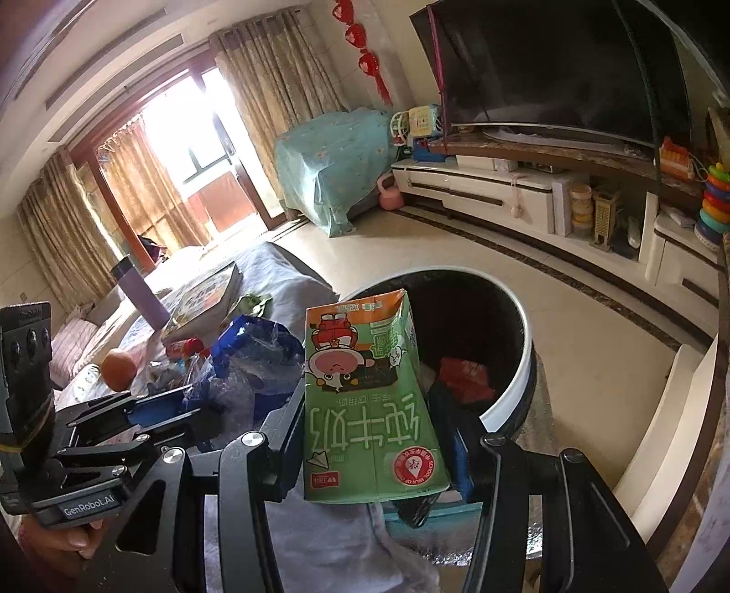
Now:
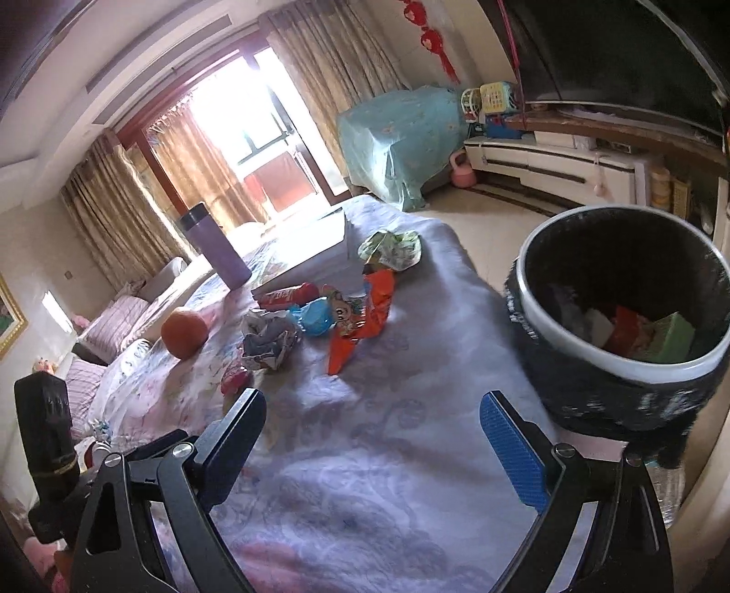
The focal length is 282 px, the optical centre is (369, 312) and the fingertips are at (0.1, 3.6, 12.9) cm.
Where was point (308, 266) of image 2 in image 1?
[201, 320]
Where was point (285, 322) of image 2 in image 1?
[173, 372]
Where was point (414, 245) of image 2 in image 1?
[260, 311]
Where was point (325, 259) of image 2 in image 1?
[213, 314]
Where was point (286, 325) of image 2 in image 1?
[174, 375]
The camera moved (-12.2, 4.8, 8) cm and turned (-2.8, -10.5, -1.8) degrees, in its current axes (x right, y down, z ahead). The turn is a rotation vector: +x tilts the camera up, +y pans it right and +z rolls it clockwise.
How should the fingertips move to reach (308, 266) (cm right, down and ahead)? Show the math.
Match in image 1: (201, 320)
Lens distortion: too large to triangulate
Depth by eye ≈ 36.5 cm
Right of the camera ≈ -8.1 cm
Down from the camera ≈ -6.1 cm
Offset = (right, down, depth) - fingertips = (-8.1, -6.1, 36.5) - (0.1, 3.6, 12.9) = (-8.2, -9.7, 23.6) cm
Between the fingers? no
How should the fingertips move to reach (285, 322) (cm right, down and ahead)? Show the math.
Match in image 1: (173, 372)
Lens distortion: too large to triangulate
Depth by eye ≈ 27.1 cm
Right of the camera ≈ -8.3 cm
Down from the camera ≈ 1.0 cm
Offset = (right, down, depth) - fingertips = (-8.3, 1.0, 27.1) - (0.1, 3.6, 12.9) = (-8.4, -2.6, 14.2) cm
Between the fingers? no
